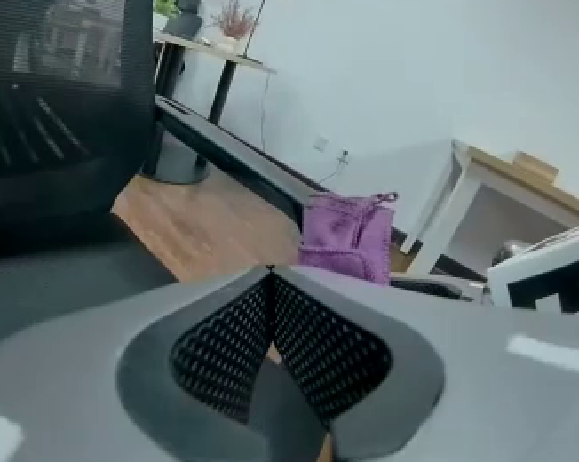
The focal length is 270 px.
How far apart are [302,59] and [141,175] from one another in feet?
4.47

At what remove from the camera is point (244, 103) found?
2.02 metres

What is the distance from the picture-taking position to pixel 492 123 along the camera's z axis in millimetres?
1266

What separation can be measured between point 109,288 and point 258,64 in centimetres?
113.6

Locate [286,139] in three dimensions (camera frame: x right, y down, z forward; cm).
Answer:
(-1.4, -67.8, 193.3)

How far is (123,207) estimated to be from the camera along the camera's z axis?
105.2cm

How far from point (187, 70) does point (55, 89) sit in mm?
2580

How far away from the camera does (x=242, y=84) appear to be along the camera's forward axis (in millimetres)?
1972

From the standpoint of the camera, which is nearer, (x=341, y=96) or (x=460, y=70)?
(x=460, y=70)

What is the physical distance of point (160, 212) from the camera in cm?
114.7

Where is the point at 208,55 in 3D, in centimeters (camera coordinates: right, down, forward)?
(-75.0, -158.5, 203.7)

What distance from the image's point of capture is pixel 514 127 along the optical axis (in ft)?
3.99

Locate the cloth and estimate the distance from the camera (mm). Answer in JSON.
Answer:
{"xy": [348, 233], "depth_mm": 199}

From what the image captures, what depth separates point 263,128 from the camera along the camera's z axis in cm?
200.4

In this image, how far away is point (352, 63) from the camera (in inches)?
59.22

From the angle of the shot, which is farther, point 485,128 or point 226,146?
point 485,128

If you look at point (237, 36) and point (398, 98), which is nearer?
point (237, 36)

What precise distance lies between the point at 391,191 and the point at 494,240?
27.23 inches
